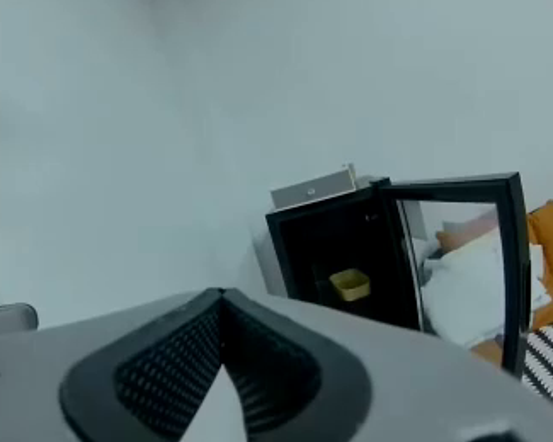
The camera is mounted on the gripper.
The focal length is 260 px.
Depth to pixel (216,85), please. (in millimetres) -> I'd estimate 1046 mm.
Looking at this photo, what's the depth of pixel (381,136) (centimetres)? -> I'd estimate 98.4 cm.
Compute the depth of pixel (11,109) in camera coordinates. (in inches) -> Pixel (11,109) sits about 13.4 in away.
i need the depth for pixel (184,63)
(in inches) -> 40.4 in or so.
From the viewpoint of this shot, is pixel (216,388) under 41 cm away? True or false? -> false
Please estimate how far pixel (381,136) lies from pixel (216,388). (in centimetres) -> Best guess: 112.7 cm.
